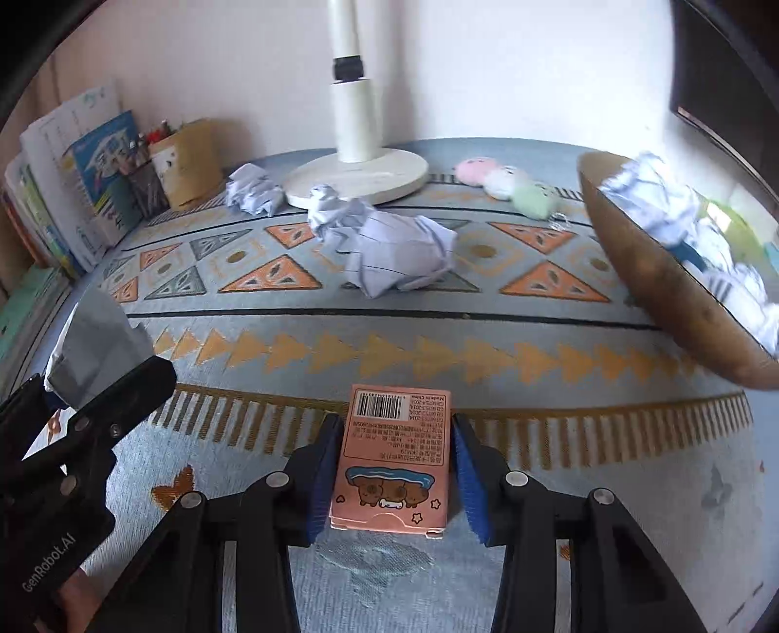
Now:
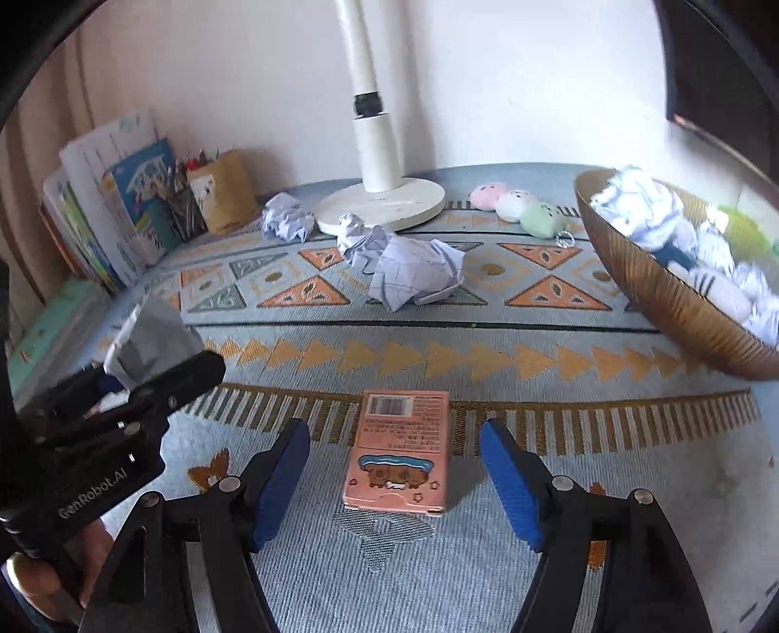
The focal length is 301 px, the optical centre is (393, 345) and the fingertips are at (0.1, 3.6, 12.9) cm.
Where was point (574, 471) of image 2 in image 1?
[578, 484]
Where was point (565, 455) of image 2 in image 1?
[570, 467]
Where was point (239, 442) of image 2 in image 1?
[203, 458]
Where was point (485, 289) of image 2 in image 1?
[476, 274]
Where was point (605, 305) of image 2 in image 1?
[604, 296]
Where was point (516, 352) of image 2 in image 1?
[515, 349]
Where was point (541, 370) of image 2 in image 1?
[542, 371]
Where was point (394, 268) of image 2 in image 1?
[374, 247]
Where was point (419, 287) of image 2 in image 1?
[404, 271]
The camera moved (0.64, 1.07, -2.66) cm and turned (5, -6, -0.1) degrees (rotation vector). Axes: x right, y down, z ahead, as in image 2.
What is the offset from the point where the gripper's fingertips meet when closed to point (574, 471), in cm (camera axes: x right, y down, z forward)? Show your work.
In image 1: (578, 484)
Lens distortion: too large to triangulate
Depth ≈ 11.5 cm
Right of the camera ≈ 8.6 cm
Down from the camera ≈ 6.0 cm
Offset = (right, down, depth) - fingertips = (8.6, 6.0, 11.5) - (0.1, 3.6, 12.9) = (8.5, 2.4, -1.4) cm
If I closed now, would that point be between the fingertips? no
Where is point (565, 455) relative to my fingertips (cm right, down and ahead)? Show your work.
In image 1: (570, 467)
Lens distortion: too large to triangulate
Depth ≈ 12.1 cm
Right of the camera ≈ 8.4 cm
Down from the camera ≈ 5.3 cm
Offset = (right, down, depth) - fingertips = (8.4, 5.3, 12.1) - (0.1, 3.6, 12.9) = (8.3, 1.7, -0.8) cm
If I closed now, would that point be between the fingertips? no
